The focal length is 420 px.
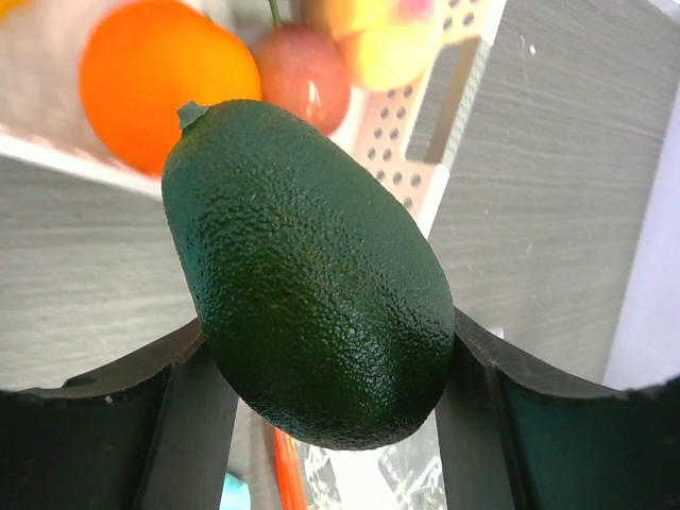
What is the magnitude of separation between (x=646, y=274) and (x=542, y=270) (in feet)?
1.118

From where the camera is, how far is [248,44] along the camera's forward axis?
24.6 cm

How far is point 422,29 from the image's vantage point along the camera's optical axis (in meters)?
0.231

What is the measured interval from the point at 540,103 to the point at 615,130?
188 millimetres

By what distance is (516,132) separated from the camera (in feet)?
1.377

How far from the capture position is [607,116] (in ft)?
1.705

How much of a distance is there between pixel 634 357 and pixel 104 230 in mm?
854

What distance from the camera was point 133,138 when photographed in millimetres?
168

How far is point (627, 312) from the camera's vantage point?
0.720 metres

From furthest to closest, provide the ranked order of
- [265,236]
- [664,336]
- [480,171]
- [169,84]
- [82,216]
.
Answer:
1. [664,336]
2. [480,171]
3. [82,216]
4. [169,84]
5. [265,236]

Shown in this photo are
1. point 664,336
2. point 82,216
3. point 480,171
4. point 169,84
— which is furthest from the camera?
point 664,336

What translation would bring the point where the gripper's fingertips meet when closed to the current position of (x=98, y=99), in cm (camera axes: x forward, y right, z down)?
(1.1, -9.2, -7.8)

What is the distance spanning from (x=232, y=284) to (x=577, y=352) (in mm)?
688

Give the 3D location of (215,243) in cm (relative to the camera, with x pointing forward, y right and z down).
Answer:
(8.3, -2.5, -0.3)

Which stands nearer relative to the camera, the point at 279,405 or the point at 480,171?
the point at 279,405

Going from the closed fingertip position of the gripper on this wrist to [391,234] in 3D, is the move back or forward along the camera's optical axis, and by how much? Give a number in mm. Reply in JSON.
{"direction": "back", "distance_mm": 58}

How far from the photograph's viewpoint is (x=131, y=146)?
16.9 centimetres

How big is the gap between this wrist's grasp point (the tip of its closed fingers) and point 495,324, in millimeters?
380

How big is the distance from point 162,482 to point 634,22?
668 millimetres

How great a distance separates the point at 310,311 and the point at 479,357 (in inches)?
1.52

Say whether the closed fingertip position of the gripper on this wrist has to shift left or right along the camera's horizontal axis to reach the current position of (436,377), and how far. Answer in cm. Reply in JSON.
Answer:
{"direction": "right", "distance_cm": 2.5}

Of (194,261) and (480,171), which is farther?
(480,171)

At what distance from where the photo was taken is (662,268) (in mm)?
692

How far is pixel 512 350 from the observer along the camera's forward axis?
95 millimetres

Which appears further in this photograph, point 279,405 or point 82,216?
point 82,216

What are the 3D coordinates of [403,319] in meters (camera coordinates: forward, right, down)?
(0.090, 0.014, 0.013)

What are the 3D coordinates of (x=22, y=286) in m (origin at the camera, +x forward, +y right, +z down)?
(0.211, -0.162, 0.015)
